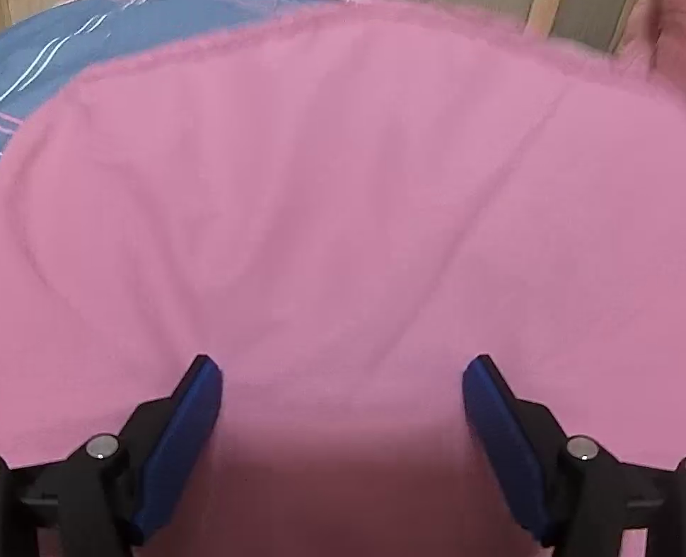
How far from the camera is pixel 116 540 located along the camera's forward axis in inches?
2.09

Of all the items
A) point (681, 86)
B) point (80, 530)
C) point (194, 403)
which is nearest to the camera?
point (80, 530)

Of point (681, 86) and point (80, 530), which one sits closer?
point (80, 530)

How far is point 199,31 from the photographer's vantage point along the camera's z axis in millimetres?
380

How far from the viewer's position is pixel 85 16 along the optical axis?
1.307 feet

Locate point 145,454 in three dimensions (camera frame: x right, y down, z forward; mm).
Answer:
(-39, 35, 75)

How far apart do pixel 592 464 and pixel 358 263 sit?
0.097 meters

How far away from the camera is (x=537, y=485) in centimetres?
7.1

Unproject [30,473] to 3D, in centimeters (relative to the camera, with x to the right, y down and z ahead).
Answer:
(-6.5, 4.2, 6.7)

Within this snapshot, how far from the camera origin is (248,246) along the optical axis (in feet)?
0.474

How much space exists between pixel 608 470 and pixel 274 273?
11.1 centimetres

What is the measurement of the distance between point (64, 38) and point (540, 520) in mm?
550

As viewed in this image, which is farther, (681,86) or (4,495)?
(681,86)

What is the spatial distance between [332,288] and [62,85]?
0.337 meters

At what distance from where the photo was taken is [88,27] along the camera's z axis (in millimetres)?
380

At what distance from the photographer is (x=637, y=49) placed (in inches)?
22.01

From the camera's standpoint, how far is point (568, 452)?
74 millimetres

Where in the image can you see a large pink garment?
(340, 195)
